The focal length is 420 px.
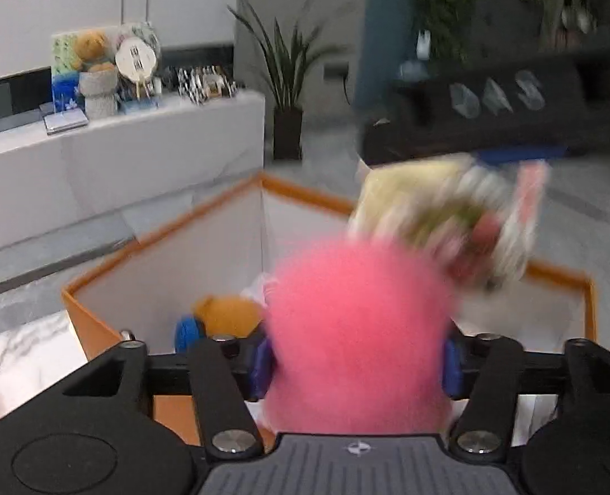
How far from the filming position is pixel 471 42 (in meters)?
2.048

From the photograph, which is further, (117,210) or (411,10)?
(411,10)

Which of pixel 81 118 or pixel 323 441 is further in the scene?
pixel 81 118

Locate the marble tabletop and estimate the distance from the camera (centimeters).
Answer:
[20,350], 30.6 centimeters

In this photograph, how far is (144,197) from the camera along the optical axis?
1389mm

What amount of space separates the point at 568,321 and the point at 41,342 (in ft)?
1.445

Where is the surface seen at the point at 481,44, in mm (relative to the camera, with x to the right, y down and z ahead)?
(1027, -1212, 2120)

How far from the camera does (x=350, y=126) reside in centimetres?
223.7

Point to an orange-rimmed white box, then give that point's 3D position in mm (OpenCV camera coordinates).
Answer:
(160, 250), at (-105, 3, 290)

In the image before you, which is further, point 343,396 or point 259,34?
point 259,34

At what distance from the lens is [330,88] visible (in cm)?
203.3

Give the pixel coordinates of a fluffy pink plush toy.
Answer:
(356, 327)

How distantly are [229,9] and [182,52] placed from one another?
10.46 inches

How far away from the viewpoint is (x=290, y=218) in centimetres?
37.1

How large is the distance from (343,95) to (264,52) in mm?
680

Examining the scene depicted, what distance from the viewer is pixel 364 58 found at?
206.6cm

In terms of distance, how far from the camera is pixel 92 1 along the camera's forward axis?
1142 millimetres

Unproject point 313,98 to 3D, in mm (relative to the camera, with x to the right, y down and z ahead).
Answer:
(33, -743, 2005)

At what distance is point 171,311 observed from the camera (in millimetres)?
320

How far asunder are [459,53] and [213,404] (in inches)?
96.15
